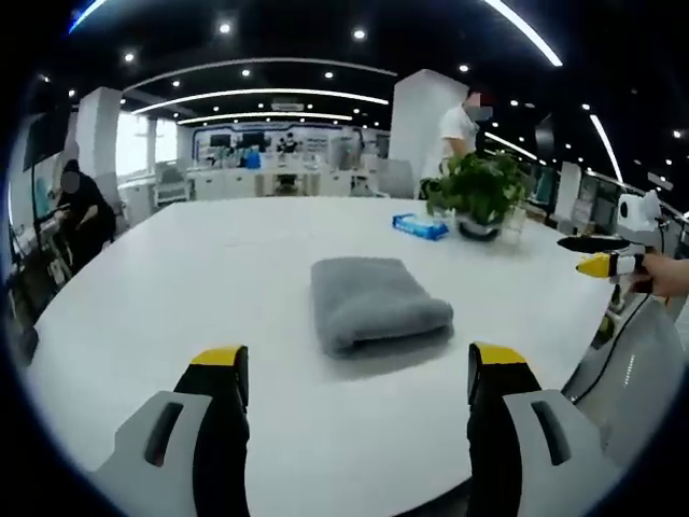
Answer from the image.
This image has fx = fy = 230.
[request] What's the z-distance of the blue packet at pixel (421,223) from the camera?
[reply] About 69.2 centimetres
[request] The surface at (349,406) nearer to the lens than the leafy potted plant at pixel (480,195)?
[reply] Yes
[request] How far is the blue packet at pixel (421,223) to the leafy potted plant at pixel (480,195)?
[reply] About 21.2 centimetres
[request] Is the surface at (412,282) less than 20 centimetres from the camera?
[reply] No
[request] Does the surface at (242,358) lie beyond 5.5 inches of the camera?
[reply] No
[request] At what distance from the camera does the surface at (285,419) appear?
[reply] About 16.1 centimetres
